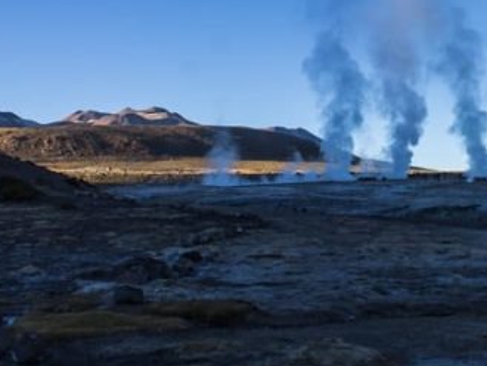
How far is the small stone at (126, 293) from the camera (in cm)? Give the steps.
Edge pixels: (111, 295), (144, 295)
True size ≈ 27.8 cm
Size in pixels = 144 − 111 = 33 px
Focal length ≈ 880 px
Depth = focal length × true size / size in pixels = 880 × 27.8 / 33 = 741.3 cm
